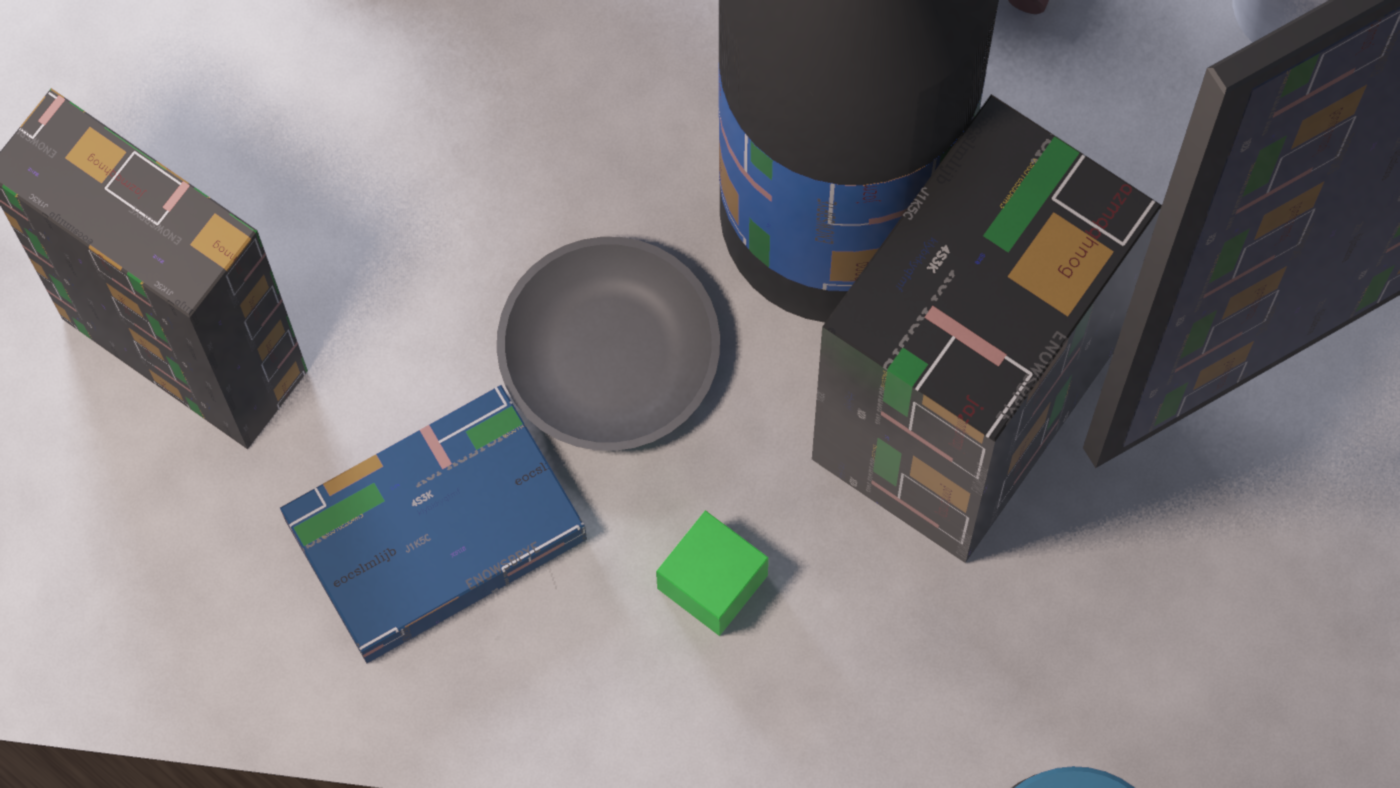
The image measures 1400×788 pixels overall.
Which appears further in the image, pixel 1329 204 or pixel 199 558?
pixel 199 558

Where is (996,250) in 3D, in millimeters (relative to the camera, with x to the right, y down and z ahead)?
(95, -46, 1289)

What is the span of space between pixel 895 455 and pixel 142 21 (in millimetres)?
340

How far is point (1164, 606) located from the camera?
1.427m

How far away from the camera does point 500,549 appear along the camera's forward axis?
141.2 cm

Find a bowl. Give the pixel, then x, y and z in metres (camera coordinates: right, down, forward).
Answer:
(608,343), at (-0.033, -0.018, 1.451)

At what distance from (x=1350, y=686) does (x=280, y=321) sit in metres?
0.397

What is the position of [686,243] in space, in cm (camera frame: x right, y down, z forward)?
(-0.5, -5.5, 146.5)

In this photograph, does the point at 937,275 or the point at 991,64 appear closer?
the point at 937,275

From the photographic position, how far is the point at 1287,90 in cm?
99.1

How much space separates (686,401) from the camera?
56.53 inches

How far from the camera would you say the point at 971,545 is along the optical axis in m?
1.411

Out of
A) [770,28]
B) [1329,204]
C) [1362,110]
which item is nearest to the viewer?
[1362,110]

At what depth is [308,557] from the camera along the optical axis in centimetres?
141.2

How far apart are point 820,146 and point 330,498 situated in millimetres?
249

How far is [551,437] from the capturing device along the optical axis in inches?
56.91

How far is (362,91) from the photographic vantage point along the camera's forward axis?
1.482 m

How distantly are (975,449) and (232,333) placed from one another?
0.826ft
